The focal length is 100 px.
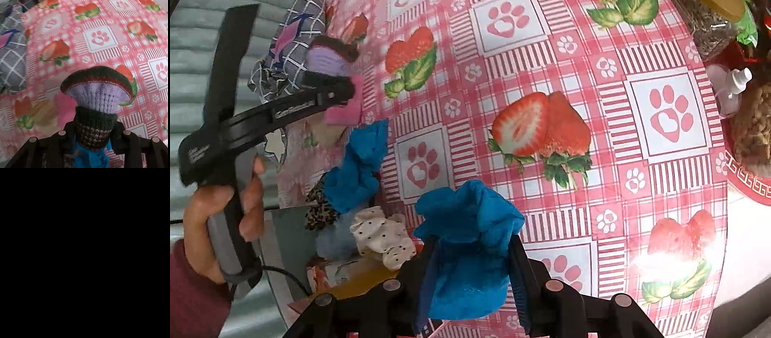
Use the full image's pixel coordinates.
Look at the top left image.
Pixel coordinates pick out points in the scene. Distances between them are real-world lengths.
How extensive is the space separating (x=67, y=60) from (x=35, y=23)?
0.774 ft

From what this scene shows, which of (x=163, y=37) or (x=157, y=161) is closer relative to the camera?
(x=157, y=161)

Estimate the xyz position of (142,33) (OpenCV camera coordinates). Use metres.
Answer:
(0.151, -0.138, 0.203)

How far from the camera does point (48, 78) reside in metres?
0.223

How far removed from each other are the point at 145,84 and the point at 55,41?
245 mm

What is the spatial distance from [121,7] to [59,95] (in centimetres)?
32.2

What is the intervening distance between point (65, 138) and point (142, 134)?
17.6cm

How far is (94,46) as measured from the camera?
0.218 meters

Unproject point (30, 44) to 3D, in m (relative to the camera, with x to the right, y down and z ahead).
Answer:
(-0.169, -0.124, 0.262)

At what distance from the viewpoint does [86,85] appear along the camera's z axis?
0.077 m

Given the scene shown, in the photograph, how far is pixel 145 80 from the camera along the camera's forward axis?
18.1 centimetres

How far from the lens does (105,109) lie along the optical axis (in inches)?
3.04

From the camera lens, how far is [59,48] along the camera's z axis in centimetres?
23.5

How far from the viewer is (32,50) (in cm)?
25.5

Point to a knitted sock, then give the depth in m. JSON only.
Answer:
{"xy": [96, 102], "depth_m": 0.077}

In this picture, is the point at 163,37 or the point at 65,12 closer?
the point at 163,37

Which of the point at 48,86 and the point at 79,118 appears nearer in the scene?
the point at 79,118

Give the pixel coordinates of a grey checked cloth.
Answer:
(8, 60)

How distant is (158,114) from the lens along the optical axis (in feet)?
0.529
